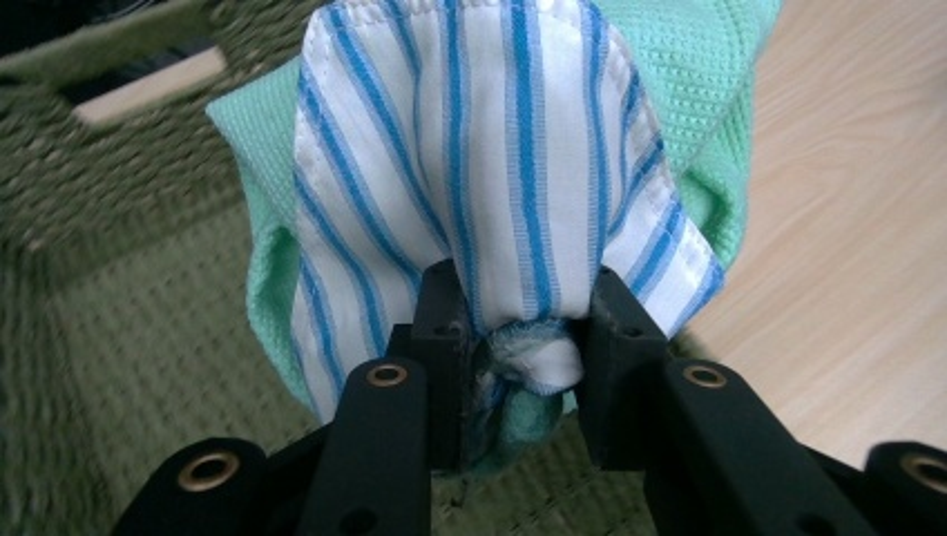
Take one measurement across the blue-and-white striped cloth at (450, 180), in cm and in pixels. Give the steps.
Real size ~ 7.7 cm
Edge pixels: (298, 218), (658, 130)
Size in pixels = sqrt((658 - 298)**2 + (218 - 130)**2) = 371 px
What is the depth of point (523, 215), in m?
0.084
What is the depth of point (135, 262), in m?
0.307
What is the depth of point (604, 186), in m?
0.087
